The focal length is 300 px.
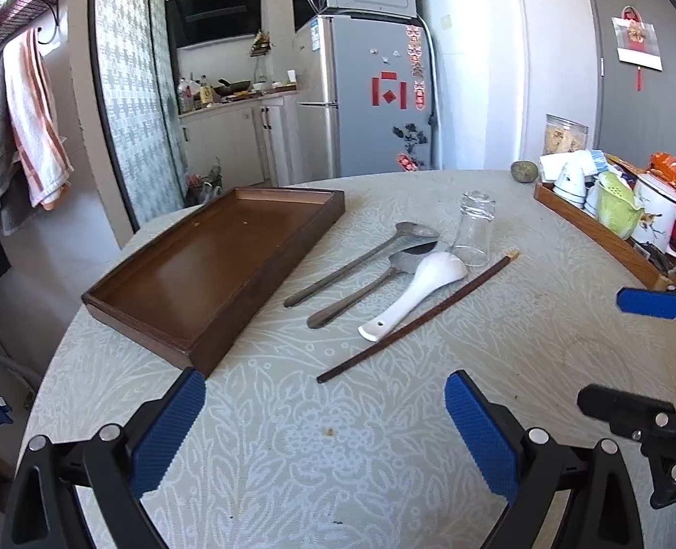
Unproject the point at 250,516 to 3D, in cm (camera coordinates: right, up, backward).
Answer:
(-4.1, -11.8, -10.7)

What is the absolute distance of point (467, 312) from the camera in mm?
219

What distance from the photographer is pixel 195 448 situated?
0.446ft

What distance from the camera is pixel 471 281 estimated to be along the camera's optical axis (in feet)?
0.809

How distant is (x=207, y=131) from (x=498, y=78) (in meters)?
1.827

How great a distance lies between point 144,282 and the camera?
259 mm

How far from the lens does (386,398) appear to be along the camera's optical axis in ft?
0.541

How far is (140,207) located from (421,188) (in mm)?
947

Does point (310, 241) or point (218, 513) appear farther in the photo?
point (310, 241)

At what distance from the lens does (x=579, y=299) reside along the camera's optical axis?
21.8 centimetres

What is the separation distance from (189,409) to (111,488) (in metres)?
0.051

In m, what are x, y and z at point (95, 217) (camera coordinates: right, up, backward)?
(-0.572, 0.144, -0.528)

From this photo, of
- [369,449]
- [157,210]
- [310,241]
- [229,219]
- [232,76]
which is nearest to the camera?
[369,449]

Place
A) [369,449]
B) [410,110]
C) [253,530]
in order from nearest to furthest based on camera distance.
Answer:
[253,530] < [369,449] < [410,110]

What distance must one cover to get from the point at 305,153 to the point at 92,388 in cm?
119.4

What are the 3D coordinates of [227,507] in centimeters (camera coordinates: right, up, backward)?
(-5.4, -11.7, -10.9)

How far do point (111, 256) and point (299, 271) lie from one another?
620mm

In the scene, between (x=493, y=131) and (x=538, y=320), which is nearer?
(x=538, y=320)

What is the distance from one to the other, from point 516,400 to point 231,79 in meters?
2.660

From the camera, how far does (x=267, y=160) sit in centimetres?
206.6

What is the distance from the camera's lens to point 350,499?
0.116m

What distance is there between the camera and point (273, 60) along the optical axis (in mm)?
1687

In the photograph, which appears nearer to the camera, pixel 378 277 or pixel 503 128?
pixel 378 277
